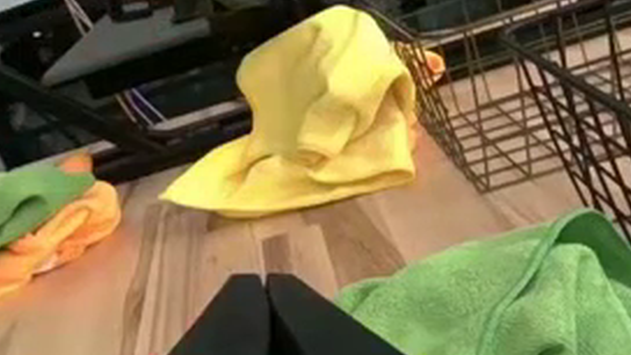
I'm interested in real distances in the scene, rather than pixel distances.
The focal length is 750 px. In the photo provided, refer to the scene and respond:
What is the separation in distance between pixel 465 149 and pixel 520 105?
8.7cm

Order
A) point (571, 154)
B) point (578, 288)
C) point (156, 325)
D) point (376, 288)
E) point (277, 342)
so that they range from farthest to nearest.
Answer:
point (571, 154) → point (156, 325) → point (376, 288) → point (578, 288) → point (277, 342)

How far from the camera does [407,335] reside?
0.392 m

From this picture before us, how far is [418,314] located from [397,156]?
0.217 m

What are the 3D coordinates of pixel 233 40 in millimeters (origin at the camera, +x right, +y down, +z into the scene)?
(-78, -127, 697)

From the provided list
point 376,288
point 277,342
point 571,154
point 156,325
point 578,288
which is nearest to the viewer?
point 277,342

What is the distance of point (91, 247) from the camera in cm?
63.9

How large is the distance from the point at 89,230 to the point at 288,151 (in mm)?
183

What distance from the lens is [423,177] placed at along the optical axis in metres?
0.594

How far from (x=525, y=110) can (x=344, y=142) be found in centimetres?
16.2

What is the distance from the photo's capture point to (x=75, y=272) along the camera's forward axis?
0.597 meters

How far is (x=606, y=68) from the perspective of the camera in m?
0.699

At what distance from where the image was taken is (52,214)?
23.15 inches

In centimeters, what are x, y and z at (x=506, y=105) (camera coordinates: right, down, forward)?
(16.1, -6.2, 68.4)

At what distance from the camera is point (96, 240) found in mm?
633

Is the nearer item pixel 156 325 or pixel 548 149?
pixel 156 325

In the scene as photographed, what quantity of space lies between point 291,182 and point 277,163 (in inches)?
0.88

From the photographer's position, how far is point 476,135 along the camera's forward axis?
637 millimetres

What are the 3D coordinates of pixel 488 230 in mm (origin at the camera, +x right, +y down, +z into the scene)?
(106, 34, 498)

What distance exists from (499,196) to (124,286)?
0.905 feet

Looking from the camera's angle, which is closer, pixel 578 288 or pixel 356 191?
pixel 578 288

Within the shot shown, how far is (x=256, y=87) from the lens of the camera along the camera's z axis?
631 mm
